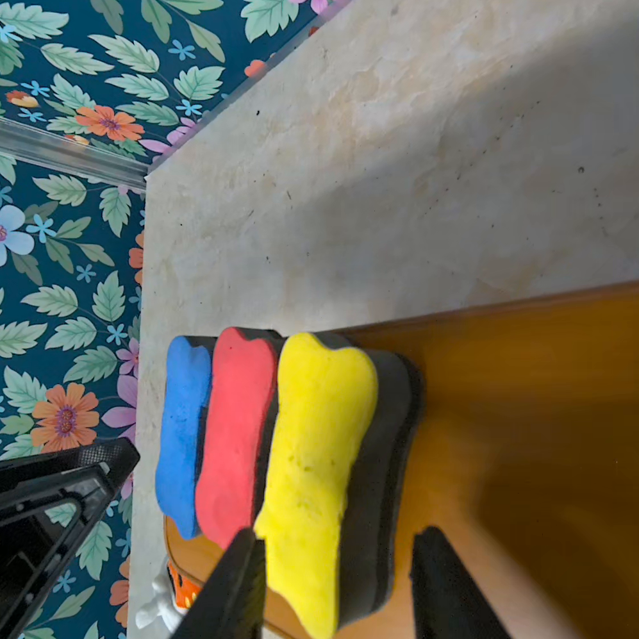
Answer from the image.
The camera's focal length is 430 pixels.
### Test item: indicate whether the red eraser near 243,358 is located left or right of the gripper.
Hmm, left.

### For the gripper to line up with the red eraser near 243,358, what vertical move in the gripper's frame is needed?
Move 0.010 metres up.

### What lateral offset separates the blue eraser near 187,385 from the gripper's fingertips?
Around 0.056 metres left.

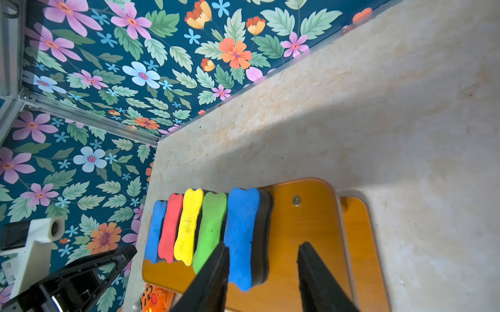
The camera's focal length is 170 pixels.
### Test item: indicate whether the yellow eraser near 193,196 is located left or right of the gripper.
Hmm, left.

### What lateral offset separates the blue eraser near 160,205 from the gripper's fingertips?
Around 0.136 metres left.

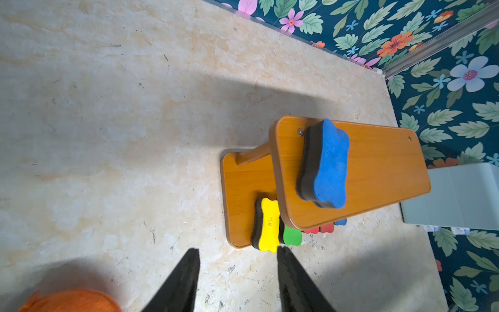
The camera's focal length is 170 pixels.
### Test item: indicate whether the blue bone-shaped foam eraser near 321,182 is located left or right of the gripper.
Hmm, right.

